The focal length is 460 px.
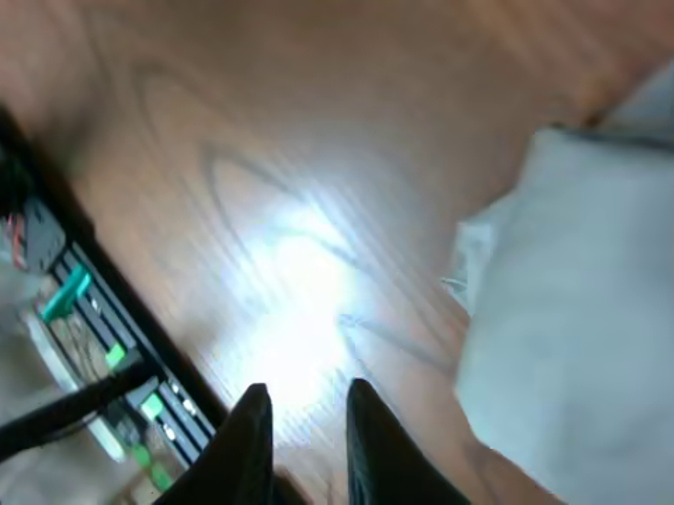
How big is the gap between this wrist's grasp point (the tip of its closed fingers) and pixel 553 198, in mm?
221

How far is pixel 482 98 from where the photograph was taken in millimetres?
323

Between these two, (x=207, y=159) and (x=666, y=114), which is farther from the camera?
(x=207, y=159)

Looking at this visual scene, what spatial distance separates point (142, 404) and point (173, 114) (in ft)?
0.921

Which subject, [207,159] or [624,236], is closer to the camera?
[624,236]

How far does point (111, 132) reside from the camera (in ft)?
1.426

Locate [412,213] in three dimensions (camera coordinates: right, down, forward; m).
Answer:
(0.056, -0.029, 0.349)

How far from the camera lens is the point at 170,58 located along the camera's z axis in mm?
402

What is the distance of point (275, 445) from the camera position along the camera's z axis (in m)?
0.414

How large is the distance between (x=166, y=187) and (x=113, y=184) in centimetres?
6.7

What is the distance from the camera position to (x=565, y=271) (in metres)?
0.258

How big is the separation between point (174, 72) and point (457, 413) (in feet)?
1.234

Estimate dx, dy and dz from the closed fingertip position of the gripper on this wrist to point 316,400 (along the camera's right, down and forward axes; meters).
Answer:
(-0.011, 0.094, 0.299)

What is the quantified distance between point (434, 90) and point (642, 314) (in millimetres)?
194

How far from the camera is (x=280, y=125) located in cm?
37.5

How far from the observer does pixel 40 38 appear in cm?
45.2

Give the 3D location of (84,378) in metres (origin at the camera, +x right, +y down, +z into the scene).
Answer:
(-0.276, 0.138, 0.480)

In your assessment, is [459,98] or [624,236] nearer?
[624,236]

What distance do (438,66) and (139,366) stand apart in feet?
1.204

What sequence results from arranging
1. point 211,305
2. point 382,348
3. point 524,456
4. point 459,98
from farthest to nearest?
point 211,305, point 382,348, point 459,98, point 524,456

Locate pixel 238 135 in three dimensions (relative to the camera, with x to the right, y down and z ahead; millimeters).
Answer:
(-86, -101, 389)

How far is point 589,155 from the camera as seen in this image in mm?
255

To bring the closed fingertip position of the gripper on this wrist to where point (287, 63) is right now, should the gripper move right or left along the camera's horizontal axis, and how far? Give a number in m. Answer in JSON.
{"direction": "left", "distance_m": 0.034}

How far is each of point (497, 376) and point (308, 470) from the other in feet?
0.692

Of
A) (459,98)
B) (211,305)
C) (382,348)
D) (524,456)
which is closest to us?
(524,456)

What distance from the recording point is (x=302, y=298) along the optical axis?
38.7cm

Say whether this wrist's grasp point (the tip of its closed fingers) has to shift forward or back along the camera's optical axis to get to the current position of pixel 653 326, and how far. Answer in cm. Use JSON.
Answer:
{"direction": "forward", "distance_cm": 14.4}
